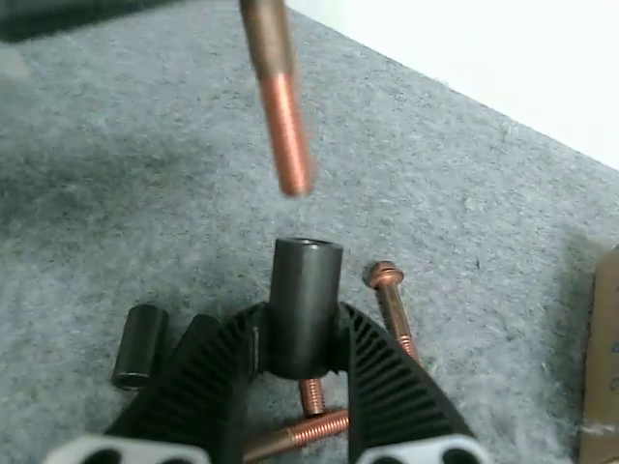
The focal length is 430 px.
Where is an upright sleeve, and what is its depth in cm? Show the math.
Pixel: (307, 291)
Endpoints: (298, 378), (309, 239)
Apparent span = sqrt((309 - 298)^2 + (378 - 239)^2) = 139 px
Real span: about 3.9 cm
Depth = focal length * real span / apparent span = 430 * 3.9 / 139 = 12.1 cm
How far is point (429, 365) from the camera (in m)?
0.223
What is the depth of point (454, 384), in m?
0.219
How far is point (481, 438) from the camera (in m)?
0.202
